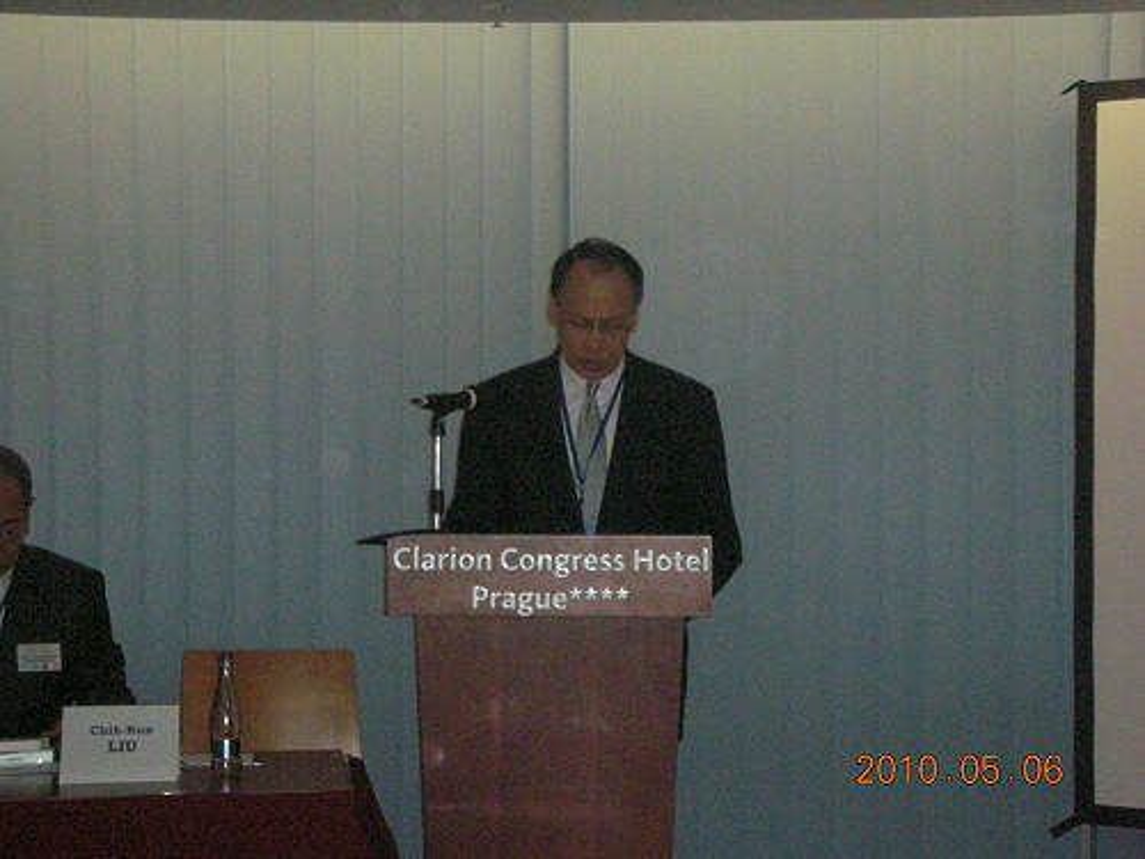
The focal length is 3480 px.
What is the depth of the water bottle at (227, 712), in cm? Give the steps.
Opposite edges: (226, 651), (225, 773)
Actual size ≈ 21.9 cm
Size in pixels = √((226 − 225)² + (773 − 651)²) = 122 px
Depth = focal length × actual size ÷ size in pixels = 3480 × 21.9 ÷ 122 = 624.7 cm
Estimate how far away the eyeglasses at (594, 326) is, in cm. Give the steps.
Opposite edges: (551, 323), (637, 322)
Actual size ≈ 16.6 cm
Size in pixels = √((637 − 551)² + (323 − 322)²) = 86 px
Depth = focal length × actual size ÷ size in pixels = 3480 × 16.6 ÷ 86 = 671.7 cm
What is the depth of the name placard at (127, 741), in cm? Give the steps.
Opposite edges: (60, 746), (179, 744)
Actual size ≈ 21.3 cm
Size in pixels = √((179 − 60)² + (746 − 744)²) = 119 px
Depth = focal length × actual size ÷ size in pixels = 3480 × 21.3 ÷ 119 = 622.9 cm
